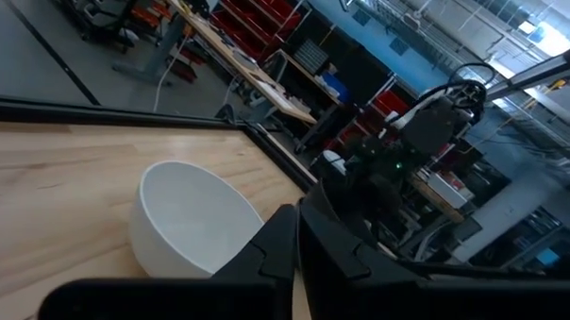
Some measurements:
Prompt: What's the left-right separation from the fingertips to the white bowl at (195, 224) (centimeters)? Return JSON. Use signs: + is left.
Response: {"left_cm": 9.5}

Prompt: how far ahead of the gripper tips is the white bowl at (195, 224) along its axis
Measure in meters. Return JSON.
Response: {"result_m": 0.208}

